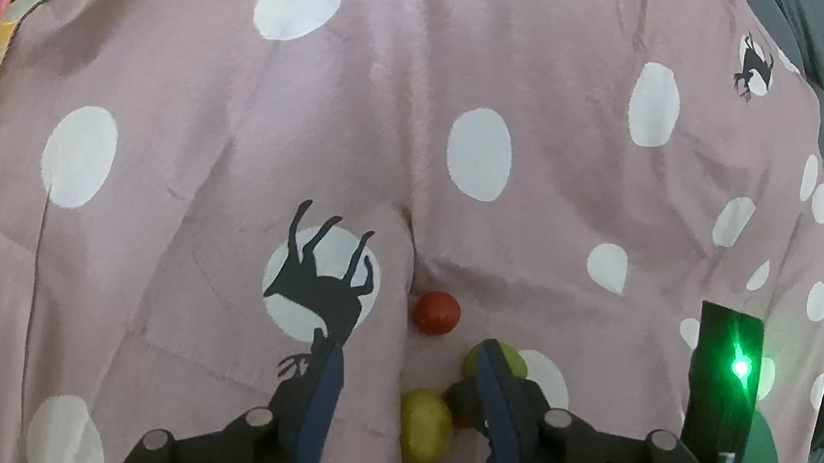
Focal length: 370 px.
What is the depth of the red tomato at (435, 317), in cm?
23.5
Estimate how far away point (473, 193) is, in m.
0.26
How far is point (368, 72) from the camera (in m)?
0.20
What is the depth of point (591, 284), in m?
0.31
